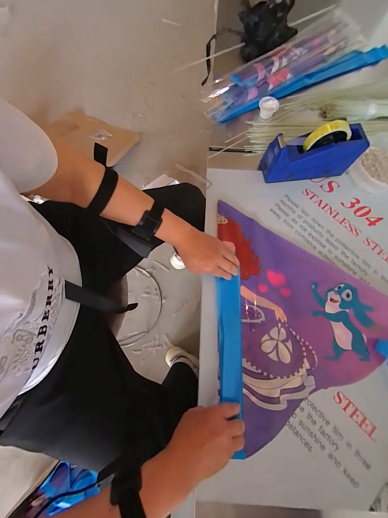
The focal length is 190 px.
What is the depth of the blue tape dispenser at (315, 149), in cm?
45.4
